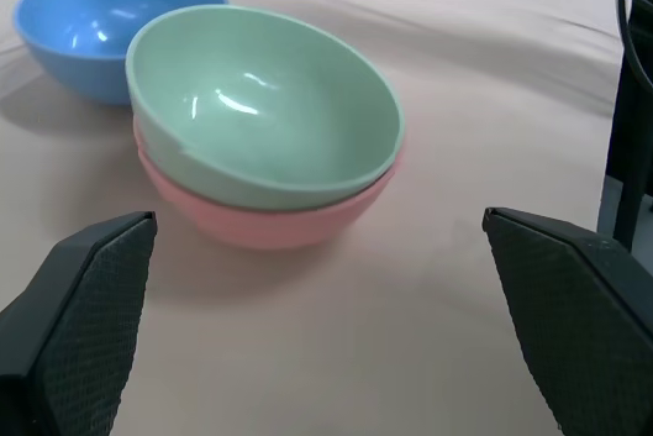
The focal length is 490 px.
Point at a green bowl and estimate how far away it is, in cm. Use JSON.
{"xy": [264, 114], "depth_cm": 29.8}
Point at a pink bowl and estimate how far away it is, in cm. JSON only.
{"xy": [256, 230], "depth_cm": 20.8}
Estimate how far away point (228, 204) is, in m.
0.196
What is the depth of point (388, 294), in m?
0.228
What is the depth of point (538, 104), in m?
0.353
